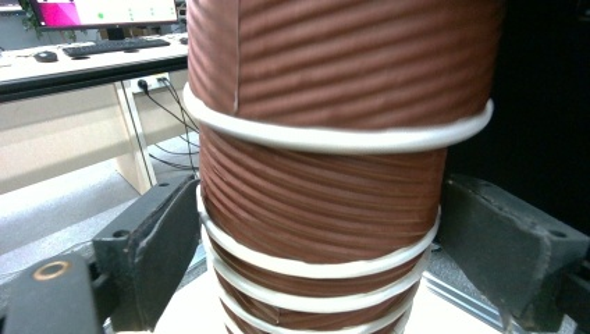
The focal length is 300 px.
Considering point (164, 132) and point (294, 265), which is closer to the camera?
point (294, 265)

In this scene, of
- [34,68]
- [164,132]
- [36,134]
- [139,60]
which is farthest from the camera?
[164,132]

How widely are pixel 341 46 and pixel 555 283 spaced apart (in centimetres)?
6.7

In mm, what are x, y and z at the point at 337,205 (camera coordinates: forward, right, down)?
(62, 9, 8)

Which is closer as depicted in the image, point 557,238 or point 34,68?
point 557,238

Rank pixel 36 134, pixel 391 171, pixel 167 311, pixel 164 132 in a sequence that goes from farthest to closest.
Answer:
pixel 164 132, pixel 36 134, pixel 167 311, pixel 391 171

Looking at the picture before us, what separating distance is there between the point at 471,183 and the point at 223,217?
70 mm

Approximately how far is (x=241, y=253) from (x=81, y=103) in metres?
1.382

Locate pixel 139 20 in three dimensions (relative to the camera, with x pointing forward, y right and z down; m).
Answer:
(1.470, -0.761, -0.723)

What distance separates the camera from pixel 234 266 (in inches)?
3.03

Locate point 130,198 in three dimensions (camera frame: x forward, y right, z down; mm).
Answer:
(1594, -874, 162)

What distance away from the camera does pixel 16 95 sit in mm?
662

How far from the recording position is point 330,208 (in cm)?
6.2

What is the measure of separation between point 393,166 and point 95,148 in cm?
147.0

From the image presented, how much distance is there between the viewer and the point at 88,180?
1.740 metres

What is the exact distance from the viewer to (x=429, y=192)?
0.071m

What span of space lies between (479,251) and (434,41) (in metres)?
0.057

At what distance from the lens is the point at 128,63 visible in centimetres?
82.0

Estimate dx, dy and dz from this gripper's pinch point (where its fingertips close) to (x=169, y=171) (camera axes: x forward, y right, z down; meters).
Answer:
(1.658, -0.749, 0.017)

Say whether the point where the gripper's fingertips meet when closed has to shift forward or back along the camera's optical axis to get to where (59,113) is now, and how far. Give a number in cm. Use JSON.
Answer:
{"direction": "forward", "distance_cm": 100.5}

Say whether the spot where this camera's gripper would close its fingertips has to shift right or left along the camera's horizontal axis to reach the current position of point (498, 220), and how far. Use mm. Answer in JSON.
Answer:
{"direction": "right", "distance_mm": 40}

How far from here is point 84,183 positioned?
171.2cm

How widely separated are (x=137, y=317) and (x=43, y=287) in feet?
0.063

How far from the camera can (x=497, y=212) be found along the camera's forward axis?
0.241 feet

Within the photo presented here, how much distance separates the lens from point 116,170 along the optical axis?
1812mm

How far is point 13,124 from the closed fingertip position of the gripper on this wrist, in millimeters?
1355

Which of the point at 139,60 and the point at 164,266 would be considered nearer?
the point at 164,266
